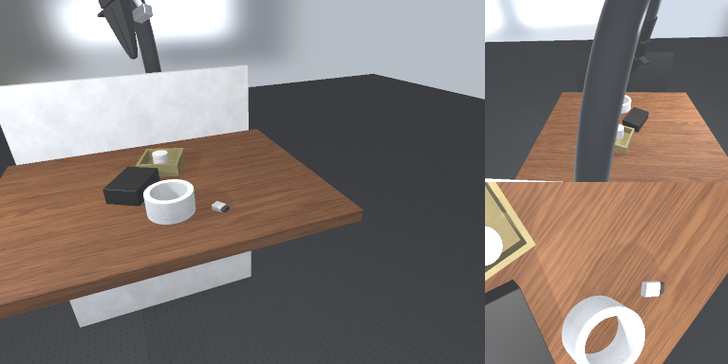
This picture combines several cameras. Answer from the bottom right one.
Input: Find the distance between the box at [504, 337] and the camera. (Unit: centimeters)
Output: Roughly 32.5cm.
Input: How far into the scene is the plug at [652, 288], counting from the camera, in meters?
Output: Roughly 0.444m.
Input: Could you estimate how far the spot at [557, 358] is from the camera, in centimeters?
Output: Roughly 41.0cm.
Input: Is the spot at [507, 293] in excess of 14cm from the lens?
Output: Yes.
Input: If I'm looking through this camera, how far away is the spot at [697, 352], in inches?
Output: Roughly 35.7in.
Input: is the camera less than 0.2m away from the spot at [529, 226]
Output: No.
